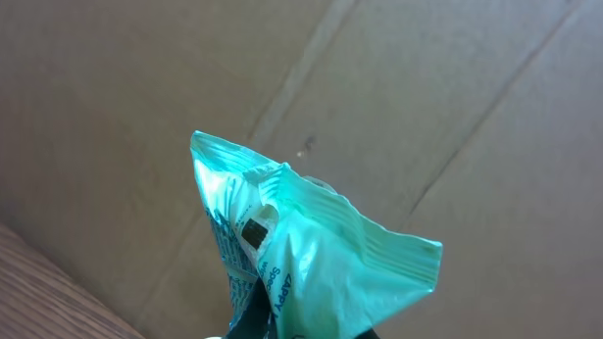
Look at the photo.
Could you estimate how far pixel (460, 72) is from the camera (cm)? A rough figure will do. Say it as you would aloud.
twenty-four centimetres
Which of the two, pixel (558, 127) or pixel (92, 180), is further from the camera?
pixel (92, 180)
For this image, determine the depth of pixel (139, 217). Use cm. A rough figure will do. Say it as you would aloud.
thirty centimetres
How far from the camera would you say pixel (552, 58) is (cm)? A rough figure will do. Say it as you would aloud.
twenty-two centimetres
